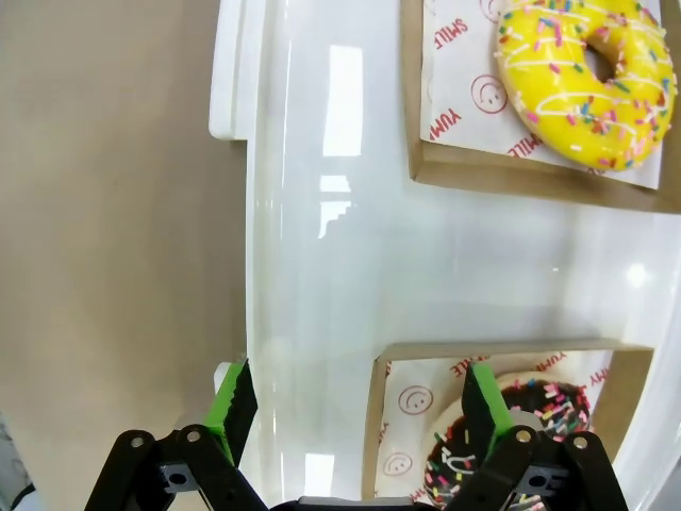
From the camera's viewpoint, is the point at (252, 161) closer in than the box located at (375, 427)? yep
Straight-line distance, the box located at (375, 427) to the point at (513, 213)? Reply in plain English. 12.7 cm or so.
Based on this photo, what's the distance between the point at (317, 163) and the point at (252, 161)? Reply in plain English. Around 3.0 cm, point to point.
